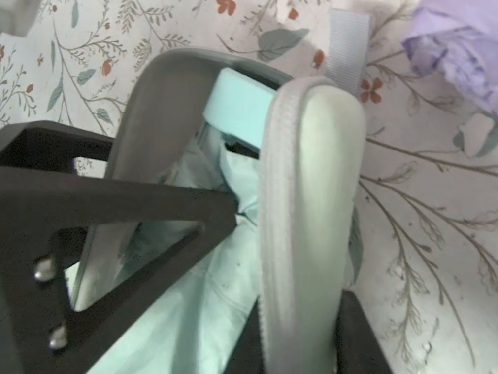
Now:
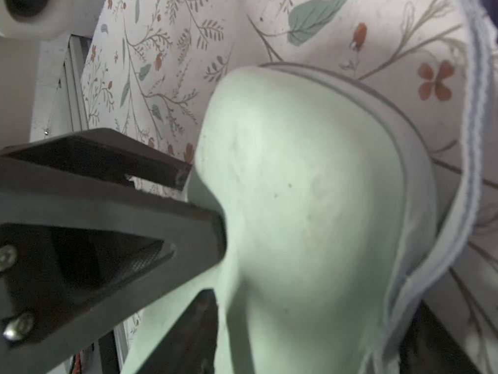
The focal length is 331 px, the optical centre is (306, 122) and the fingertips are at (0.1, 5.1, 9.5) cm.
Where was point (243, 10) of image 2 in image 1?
[212, 30]
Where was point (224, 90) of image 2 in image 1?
[227, 87]
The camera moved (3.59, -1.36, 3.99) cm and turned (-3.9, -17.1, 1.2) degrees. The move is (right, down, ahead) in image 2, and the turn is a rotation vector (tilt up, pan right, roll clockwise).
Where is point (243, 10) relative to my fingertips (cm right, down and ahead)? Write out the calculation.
Same point in image 1: (212, 30)
Lens distortion: small
Corrected for the turn = (212, 30) rotated by (3.9, 17.1, -1.2) degrees = (310, 10)
Shift in x = 310 - 243 = 67 px
Pixels from centre = 310 - 306 = 4 px
Depth = (focal length × move right - pixels from centre × move ahead) / shift = (331 × 3.59 - 4 × 3.99) / 67 = (1188.29 - 15.96) / 67 = 1172.33 / 67 = 17.5 cm
Right of the camera ≈ -3.3 cm
Down from the camera ≈ -5.5 cm
From the fingertips = (right, down, depth) - fingertips = (-3.3, -5.5, 17.5) - (0.1, 5.1, 9.5) = (-3.4, -10.6, 8.0) cm
Would closing now pinch that exact spot? no
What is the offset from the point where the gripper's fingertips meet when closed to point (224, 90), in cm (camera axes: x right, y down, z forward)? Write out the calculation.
Same point in image 1: (227, 87)
Lens distortion: small
Corrected for the turn = (227, 87) rotated by (3.9, 17.1, -1.2) degrees = (326, 66)
Shift in x = 326 - 224 = 102 px
Pixels from centre = 326 - 306 = 20 px
Depth = (focal length × move right - pixels from centre × move ahead) / shift = (331 × 3.59 - 20 × 3.99) / 102 = (1188.29 - 79.8) / 102 = 1108.49 / 102 = 10.9 cm
Right of the camera = (x - centre x) × depth / focal length = (224 - 306) × 10.9 / 331 = -2.7 cm
Down from the camera = (y - centre y) × depth / focal length = (90 - 122) × 10.9 / 331 = -1.1 cm
From the fingertips = (right, down, depth) - fingertips = (-2.7, -1.1, 10.9) - (0.1, 5.1, 9.5) = (-2.8, -6.2, 1.4) cm
Would closing now pinch that exact spot? no
